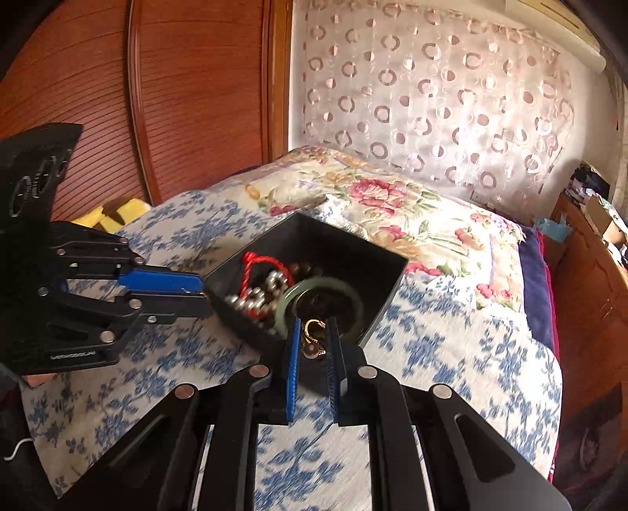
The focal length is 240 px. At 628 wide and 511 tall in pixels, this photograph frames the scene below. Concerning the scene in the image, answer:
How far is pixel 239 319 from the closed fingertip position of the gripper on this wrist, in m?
0.070

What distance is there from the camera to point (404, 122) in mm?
1560

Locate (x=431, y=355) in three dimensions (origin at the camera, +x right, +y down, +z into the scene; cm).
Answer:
(11.0, 8.4, 19.4)

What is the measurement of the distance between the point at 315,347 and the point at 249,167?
1.253 m

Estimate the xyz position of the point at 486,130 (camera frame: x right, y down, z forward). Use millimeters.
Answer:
(1281, -990, 1229)

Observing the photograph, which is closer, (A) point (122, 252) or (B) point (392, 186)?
(A) point (122, 252)

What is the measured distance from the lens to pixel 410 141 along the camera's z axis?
64.15 inches

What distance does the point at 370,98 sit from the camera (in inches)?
61.67

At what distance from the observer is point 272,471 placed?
0.124m

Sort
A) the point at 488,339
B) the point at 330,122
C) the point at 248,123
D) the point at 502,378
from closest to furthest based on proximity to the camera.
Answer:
the point at 502,378 < the point at 488,339 < the point at 248,123 < the point at 330,122

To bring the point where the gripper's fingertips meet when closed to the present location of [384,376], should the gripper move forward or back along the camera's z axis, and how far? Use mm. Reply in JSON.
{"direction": "back", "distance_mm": 54}

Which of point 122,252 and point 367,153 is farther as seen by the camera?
point 367,153

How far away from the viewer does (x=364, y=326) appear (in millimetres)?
179

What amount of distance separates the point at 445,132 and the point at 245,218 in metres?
1.815

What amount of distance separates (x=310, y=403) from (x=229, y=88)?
120.3cm

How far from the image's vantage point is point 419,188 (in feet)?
3.566

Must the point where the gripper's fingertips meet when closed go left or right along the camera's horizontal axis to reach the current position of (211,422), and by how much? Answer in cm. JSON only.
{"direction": "left", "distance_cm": 3.5}

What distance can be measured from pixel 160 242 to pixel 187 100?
79.7 cm

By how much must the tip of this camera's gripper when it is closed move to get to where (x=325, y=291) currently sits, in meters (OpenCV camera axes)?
(0.010, -0.013, 0.090)

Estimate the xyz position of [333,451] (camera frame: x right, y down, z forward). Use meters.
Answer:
(0.015, 0.135, 0.138)

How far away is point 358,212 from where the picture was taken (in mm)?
912

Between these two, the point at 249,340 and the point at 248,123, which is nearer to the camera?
the point at 249,340

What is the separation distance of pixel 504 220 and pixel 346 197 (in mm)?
861

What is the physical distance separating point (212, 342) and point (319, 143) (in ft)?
7.268

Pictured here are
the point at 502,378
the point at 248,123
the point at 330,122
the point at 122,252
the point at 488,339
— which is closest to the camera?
the point at 122,252

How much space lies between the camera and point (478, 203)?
5.232 ft

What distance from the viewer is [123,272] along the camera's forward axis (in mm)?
119
